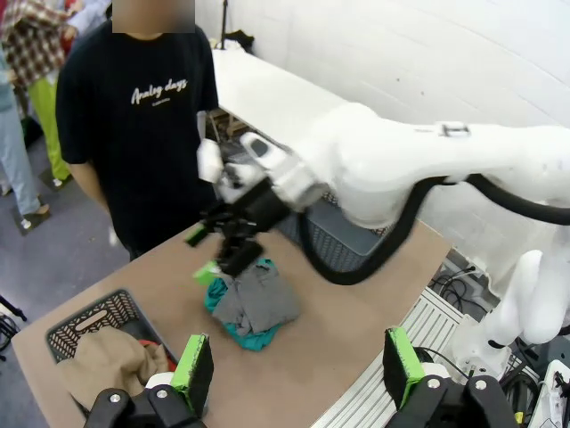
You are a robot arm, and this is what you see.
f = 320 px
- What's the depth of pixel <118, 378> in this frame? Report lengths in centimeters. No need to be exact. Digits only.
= 43
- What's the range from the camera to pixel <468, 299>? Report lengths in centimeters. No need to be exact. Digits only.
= 186
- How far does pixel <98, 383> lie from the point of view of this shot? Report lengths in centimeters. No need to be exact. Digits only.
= 41
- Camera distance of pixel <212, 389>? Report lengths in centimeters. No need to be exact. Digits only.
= 59
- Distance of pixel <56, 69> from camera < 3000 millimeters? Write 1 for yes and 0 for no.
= 1
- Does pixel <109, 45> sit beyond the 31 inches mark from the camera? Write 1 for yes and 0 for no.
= 0
